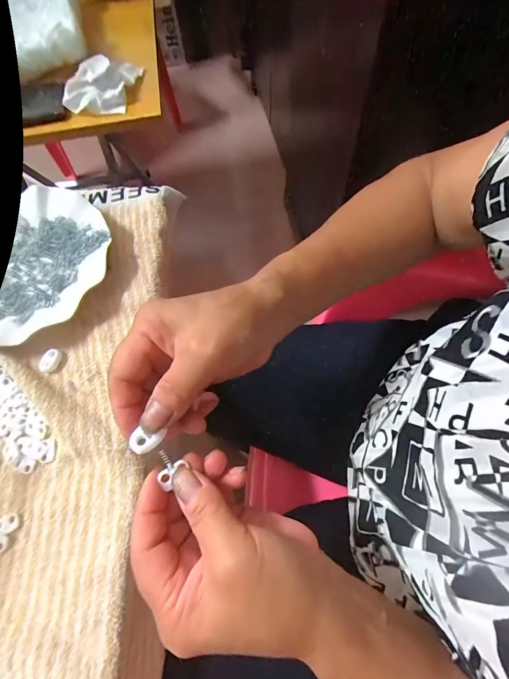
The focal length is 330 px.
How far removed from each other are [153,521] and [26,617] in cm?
14.7

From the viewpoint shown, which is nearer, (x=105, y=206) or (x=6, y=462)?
(x=6, y=462)

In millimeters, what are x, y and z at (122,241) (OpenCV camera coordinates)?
(-143, -106, 355)

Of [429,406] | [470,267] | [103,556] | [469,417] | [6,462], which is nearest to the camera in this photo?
[469,417]

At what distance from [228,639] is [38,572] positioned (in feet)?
0.571

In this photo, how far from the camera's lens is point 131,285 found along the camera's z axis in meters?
0.331

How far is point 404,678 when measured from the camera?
16.9 cm

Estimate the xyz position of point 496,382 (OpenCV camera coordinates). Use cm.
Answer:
(11.6, 2.1, 15.5)

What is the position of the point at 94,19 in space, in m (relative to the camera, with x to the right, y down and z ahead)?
(-0.296, -0.592, 0.609)

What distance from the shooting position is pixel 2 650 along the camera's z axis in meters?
0.214

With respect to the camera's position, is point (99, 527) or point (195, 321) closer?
point (195, 321)

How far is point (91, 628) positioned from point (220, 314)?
0.761 ft

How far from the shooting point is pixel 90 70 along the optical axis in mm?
456

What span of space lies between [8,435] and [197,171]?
4.408 ft

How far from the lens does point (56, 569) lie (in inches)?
9.31

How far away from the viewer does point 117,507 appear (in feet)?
0.820

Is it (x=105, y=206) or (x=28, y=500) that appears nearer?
(x=28, y=500)

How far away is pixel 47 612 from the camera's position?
0.225m

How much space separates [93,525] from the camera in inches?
9.69

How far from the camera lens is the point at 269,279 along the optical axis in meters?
0.211

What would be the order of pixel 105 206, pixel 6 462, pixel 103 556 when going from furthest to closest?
pixel 105 206
pixel 6 462
pixel 103 556

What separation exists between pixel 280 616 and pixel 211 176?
1.511m

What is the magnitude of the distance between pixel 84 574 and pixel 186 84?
1629 millimetres
